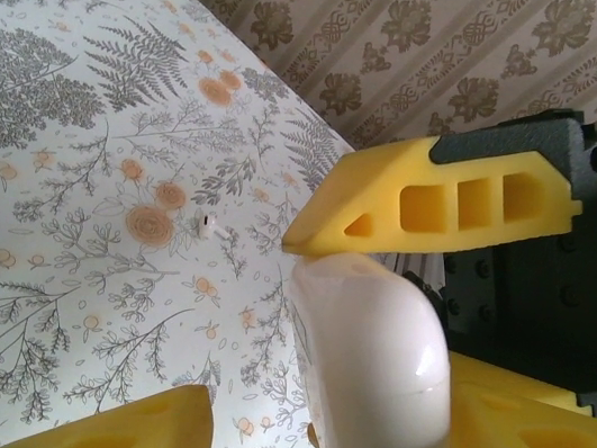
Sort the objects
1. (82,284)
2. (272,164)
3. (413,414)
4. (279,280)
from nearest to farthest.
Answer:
(413,414), (82,284), (279,280), (272,164)

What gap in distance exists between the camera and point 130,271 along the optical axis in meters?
0.337

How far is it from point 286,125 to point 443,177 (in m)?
0.498

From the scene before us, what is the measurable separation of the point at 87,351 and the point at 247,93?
0.372 meters

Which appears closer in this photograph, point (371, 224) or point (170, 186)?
point (371, 224)

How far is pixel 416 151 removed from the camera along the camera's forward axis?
0.304ft

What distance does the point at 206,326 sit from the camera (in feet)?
1.150

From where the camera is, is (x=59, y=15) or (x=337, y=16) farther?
(x=337, y=16)

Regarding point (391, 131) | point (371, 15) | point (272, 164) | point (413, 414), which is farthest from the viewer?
point (391, 131)

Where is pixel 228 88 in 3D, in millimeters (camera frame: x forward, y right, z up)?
(539, -84, 163)

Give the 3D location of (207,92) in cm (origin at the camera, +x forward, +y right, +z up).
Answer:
(50.8, -10.3, 14.8)

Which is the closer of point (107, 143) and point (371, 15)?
point (107, 143)

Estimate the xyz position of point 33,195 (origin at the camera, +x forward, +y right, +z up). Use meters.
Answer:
(0.323, -0.191, 0.020)

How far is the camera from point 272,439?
1.092 feet

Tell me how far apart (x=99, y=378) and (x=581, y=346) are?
27.4 centimetres

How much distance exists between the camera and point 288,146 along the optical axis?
55.1 centimetres

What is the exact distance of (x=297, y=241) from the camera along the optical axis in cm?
10.0

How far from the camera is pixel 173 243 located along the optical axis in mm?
374

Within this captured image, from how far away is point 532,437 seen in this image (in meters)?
0.065

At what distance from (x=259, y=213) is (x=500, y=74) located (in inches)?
15.55

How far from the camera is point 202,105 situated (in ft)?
1.618

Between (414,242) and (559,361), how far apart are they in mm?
62

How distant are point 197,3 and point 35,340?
1.589ft
